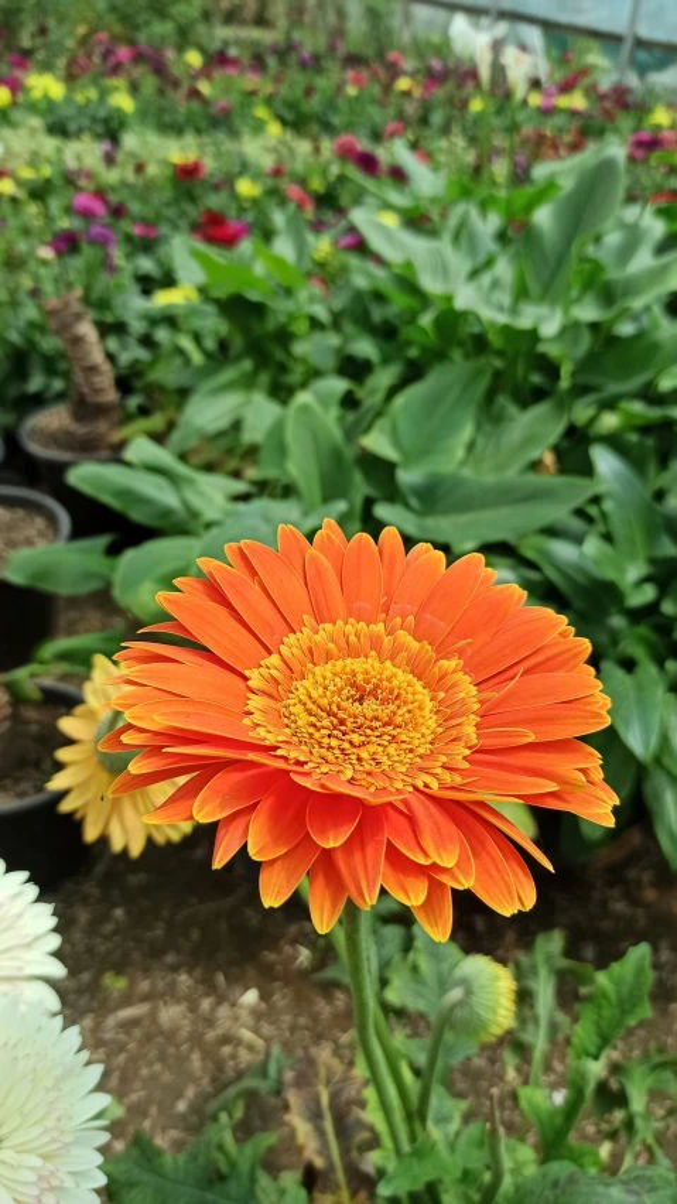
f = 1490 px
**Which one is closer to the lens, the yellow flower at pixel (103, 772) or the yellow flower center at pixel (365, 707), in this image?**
That would be the yellow flower center.

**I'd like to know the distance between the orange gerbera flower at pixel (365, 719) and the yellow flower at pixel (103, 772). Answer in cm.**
The distance is about 16.7 centimetres.

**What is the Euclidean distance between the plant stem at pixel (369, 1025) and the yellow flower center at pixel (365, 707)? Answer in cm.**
I'd say 8.0 centimetres.

